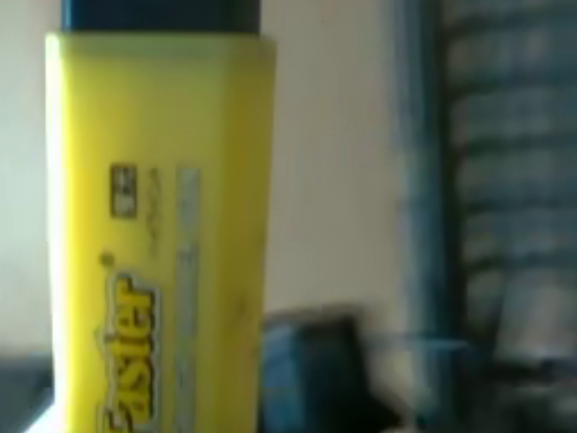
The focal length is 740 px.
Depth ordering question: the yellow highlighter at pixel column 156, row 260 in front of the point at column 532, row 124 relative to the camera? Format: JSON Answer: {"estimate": true}
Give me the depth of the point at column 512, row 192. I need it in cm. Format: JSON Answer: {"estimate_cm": 47.1}
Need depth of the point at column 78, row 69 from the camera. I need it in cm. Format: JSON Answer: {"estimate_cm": 7.5}
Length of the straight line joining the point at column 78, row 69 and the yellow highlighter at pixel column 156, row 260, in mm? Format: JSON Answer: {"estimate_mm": 22}
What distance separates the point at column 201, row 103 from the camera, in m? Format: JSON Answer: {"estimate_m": 0.076}
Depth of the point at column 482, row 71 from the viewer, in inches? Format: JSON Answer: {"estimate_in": 18.3}
